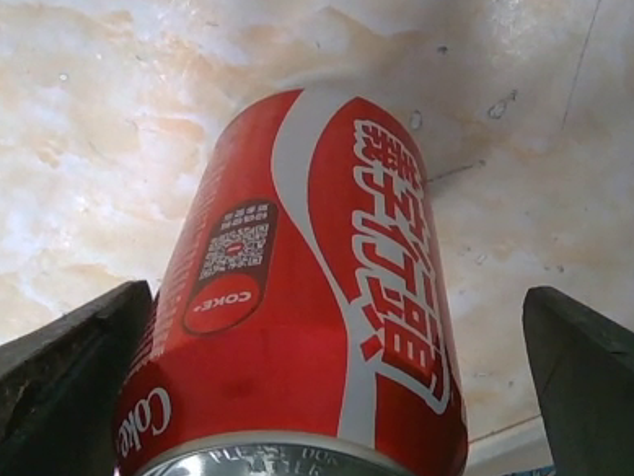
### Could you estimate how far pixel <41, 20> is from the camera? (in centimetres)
17.4

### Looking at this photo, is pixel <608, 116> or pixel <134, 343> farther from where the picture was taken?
pixel <608, 116>

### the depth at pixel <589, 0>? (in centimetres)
16.1

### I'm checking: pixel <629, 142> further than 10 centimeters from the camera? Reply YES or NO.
YES.

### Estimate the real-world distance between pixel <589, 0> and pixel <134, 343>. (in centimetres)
14.1

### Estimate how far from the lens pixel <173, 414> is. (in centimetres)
10.1

